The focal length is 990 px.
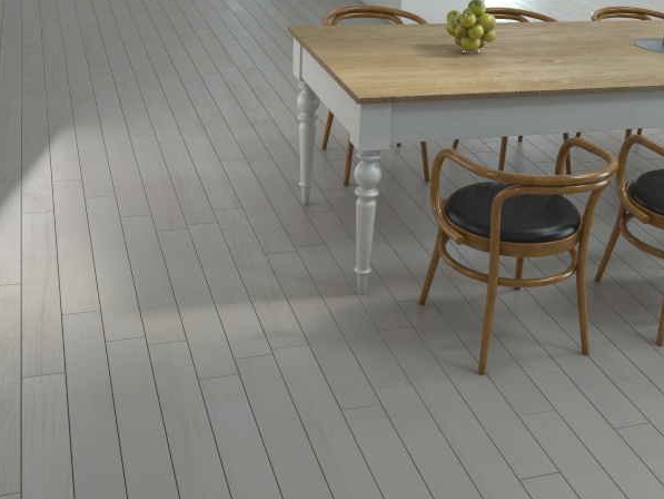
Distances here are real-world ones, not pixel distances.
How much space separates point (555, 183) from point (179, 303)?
4.83ft

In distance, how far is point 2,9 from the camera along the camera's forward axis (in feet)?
25.0

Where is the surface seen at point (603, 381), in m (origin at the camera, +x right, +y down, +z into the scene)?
(0.90, 0.44, 3.24)

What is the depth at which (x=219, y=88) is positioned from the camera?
6017 millimetres

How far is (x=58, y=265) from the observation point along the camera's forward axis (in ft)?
12.7

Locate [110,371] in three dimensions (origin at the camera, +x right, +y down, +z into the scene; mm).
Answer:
(-701, 385, 3241)

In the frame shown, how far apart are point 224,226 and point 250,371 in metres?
1.12

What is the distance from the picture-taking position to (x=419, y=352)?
3.38 m

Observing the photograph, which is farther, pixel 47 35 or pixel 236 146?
pixel 47 35

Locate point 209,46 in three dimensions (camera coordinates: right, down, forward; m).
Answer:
(-0.85, -1.42, 6.90)

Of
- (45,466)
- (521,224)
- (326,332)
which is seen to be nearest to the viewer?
(45,466)

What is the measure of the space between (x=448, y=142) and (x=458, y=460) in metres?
2.73

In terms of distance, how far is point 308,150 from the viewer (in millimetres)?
4344

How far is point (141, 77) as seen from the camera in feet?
20.2

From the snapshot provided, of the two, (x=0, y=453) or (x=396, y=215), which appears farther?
(x=396, y=215)

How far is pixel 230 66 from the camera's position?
6.47 metres

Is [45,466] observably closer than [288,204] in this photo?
Yes

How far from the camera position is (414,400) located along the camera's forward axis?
3.13 metres

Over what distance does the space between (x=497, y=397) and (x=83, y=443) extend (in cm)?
126

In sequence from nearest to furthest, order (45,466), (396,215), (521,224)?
1. (45,466)
2. (521,224)
3. (396,215)

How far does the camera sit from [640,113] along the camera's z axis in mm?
3695

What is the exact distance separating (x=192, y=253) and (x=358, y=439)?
135 cm

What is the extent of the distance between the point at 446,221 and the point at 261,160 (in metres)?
1.84
